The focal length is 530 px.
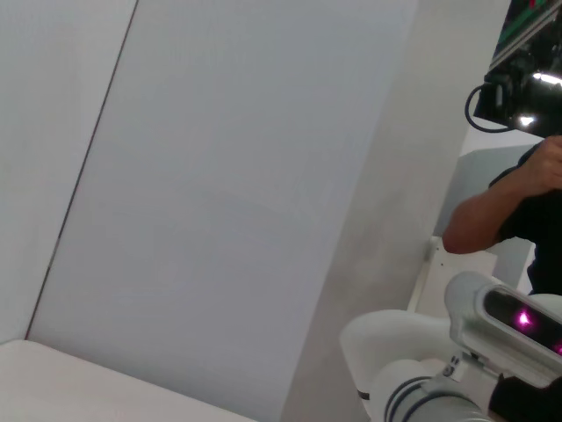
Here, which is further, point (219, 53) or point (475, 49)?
point (475, 49)

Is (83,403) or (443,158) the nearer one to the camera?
(83,403)

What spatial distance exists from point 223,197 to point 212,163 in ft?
0.170

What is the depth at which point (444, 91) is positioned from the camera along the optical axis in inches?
67.69

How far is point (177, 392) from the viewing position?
0.775 m

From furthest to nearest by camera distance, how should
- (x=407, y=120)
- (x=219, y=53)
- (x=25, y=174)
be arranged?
(x=407, y=120), (x=219, y=53), (x=25, y=174)

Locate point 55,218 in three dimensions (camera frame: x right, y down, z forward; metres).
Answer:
(-0.301, 0.007, 0.739)

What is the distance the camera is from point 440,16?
5.519ft

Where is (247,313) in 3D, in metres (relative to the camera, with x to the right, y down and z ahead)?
(-0.041, 0.146, 0.782)

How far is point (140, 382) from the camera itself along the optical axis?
2.456 feet

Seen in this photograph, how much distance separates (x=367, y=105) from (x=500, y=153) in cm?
165.5

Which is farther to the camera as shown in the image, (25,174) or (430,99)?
(430,99)

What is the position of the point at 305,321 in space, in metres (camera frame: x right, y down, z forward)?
(0.045, 0.160, 0.794)

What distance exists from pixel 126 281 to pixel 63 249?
0.322ft

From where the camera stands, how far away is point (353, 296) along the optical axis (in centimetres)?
167.5

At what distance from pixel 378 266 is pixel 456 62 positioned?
69.6 centimetres

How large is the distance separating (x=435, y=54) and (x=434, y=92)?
0.119 meters

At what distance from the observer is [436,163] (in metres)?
1.731

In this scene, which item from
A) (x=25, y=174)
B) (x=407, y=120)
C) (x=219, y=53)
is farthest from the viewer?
(x=407, y=120)

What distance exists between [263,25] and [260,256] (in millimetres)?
334

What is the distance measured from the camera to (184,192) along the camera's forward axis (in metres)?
0.772

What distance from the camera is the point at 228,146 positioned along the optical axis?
0.774m

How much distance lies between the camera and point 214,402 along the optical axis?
780 mm
